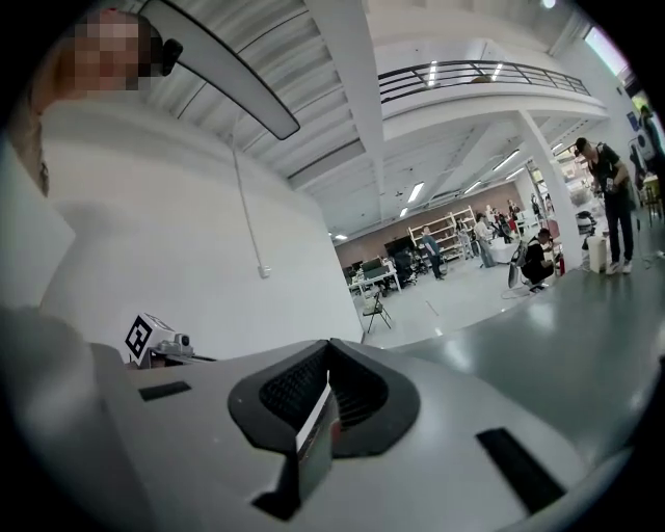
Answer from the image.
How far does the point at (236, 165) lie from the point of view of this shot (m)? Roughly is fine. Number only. 1.1
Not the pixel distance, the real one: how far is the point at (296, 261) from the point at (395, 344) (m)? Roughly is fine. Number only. 2.0
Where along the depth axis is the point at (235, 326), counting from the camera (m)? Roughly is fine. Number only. 0.8
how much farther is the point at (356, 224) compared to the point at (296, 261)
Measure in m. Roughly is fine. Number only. 3.9
